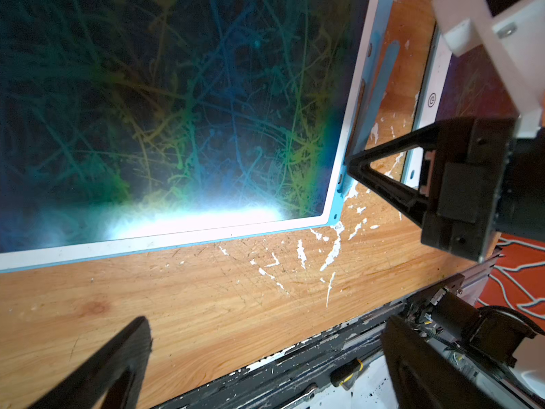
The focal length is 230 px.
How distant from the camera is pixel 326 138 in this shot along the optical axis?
191 millimetres

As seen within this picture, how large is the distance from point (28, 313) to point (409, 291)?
472 mm

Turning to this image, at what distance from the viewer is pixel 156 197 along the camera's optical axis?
14.1 centimetres

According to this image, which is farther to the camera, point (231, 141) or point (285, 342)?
point (285, 342)

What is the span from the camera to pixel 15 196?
10.8 cm

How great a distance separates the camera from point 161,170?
5.37 inches

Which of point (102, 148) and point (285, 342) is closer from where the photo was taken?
point (102, 148)

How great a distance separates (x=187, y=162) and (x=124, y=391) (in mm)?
107

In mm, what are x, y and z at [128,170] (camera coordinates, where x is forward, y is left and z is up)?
(128, 83, 18)

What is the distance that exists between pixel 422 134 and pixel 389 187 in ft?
0.14

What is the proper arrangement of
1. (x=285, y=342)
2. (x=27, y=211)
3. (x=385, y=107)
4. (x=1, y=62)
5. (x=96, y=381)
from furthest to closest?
1. (x=285, y=342)
2. (x=385, y=107)
3. (x=27, y=211)
4. (x=1, y=62)
5. (x=96, y=381)

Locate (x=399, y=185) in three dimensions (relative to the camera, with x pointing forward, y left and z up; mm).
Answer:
(180, -98, 14)

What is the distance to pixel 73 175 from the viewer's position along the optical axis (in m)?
0.12

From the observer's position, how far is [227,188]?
0.16 meters

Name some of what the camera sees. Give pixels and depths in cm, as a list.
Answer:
- desk (184,311): 18.6 cm

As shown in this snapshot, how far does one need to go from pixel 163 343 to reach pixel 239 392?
13.4 centimetres

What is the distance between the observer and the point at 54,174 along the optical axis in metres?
0.11

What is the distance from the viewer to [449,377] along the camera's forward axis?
0.07 meters
